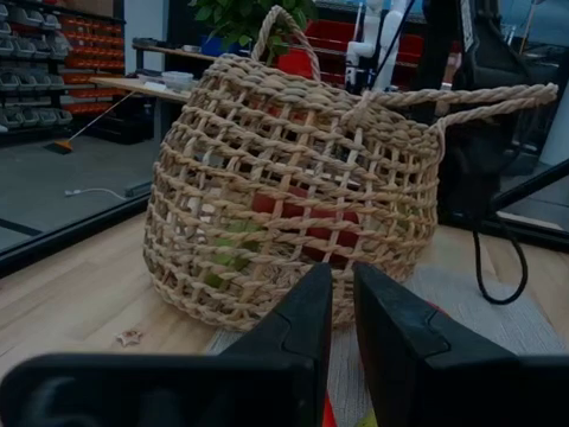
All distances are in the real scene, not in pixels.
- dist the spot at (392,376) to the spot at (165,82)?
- About 3402 mm.
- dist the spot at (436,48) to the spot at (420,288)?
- About 393 mm.
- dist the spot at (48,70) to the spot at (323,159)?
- About 4536 mm.
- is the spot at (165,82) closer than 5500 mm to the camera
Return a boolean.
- true
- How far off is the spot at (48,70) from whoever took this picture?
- Approximately 3917 mm.
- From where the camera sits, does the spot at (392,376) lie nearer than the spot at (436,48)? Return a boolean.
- true
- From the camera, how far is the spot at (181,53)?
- Somewhere near 4557 mm.
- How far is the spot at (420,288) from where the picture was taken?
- 473 mm, roughly.
